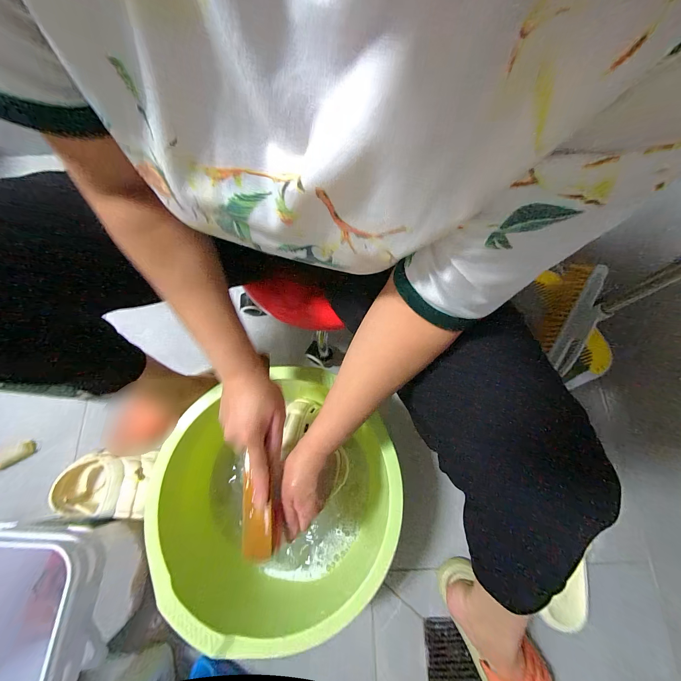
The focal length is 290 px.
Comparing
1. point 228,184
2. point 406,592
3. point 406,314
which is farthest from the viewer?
point 406,592

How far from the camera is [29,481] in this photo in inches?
23.42

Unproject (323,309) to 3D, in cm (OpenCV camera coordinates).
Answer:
(-2.5, -4.7, 43.6)

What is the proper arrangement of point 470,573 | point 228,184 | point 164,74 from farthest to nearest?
point 470,573 → point 228,184 → point 164,74

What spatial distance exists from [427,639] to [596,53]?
0.767 m

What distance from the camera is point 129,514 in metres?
0.488

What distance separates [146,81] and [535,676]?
82.4 cm

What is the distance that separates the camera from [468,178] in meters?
0.131

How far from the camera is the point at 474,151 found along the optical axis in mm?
122

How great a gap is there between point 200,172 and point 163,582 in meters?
0.505

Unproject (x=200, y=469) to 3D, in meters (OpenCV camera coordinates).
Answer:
(-0.249, 0.229, 0.512)

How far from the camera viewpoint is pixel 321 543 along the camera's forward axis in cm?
50.6

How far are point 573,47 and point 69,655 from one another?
70.8 centimetres

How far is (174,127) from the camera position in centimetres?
16.4

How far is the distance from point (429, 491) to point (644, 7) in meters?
0.652

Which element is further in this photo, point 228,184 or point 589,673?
point 589,673

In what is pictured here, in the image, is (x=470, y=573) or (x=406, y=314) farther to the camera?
(x=470, y=573)

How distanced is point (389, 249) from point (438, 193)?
0.173ft

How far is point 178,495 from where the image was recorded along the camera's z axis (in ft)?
1.510

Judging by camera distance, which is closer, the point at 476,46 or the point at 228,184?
the point at 476,46

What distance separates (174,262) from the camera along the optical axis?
28.3cm

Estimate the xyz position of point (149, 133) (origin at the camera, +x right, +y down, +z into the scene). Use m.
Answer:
(-0.115, -0.124, 0.173)

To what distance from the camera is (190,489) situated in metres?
0.486
